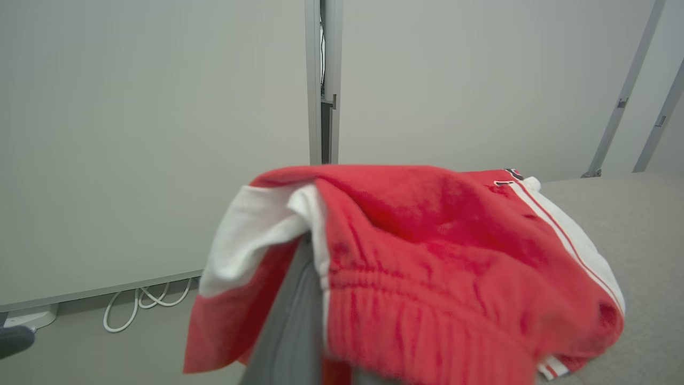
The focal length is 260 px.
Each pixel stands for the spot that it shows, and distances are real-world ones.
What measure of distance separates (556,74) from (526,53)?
16.0cm

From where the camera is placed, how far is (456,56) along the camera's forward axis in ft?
2.09

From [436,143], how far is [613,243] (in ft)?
1.53

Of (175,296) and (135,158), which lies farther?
(175,296)

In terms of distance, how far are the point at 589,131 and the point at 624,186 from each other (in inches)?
23.07

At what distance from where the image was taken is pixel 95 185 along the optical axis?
1.675 feet

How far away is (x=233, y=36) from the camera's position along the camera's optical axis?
0.48 meters

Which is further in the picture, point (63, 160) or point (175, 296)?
point (175, 296)

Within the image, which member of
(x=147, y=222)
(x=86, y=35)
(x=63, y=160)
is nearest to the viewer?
(x=86, y=35)

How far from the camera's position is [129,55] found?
44.3 centimetres

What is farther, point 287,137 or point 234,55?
point 287,137

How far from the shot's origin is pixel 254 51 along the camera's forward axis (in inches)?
19.85

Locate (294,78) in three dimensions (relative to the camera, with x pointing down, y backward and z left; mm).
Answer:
(-236, -548, 96)

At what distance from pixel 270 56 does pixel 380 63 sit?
0.24m

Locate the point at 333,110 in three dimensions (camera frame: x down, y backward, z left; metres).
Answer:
(-0.187, -0.606, 0.014)

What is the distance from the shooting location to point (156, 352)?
55.4cm

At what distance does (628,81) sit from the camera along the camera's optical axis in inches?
34.37

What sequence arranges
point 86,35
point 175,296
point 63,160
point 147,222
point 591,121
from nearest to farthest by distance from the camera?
point 86,35
point 63,160
point 147,222
point 175,296
point 591,121

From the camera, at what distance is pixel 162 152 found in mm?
526

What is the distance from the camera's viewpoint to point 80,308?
2.105ft

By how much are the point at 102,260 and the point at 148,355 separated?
0.777ft

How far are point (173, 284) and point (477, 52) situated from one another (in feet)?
3.34

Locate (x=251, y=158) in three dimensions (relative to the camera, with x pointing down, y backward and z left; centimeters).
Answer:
(-7.5, -59.1, 19.9)
